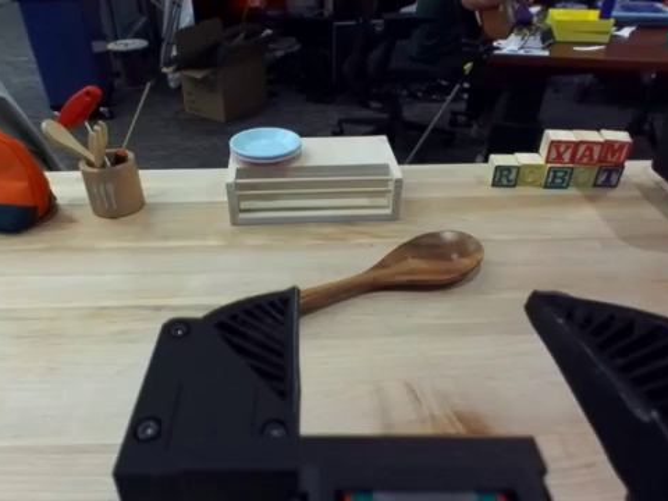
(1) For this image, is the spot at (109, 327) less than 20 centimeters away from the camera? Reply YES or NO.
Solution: NO.
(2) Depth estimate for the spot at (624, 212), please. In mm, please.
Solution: 583 millimeters.
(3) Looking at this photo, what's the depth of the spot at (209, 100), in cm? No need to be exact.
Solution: 306 centimeters.
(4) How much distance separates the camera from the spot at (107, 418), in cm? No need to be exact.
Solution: 34 centimeters.
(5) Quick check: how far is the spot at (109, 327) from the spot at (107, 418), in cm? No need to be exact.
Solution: 9 centimeters.
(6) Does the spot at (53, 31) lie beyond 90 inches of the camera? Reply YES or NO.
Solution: YES.
